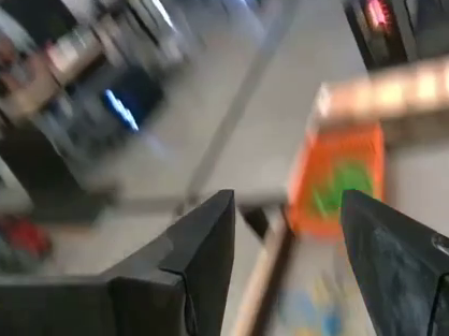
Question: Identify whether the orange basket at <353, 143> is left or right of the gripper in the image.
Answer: right

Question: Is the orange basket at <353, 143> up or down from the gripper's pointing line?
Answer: down

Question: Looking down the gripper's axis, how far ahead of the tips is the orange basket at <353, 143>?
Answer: approximately 37.3 cm

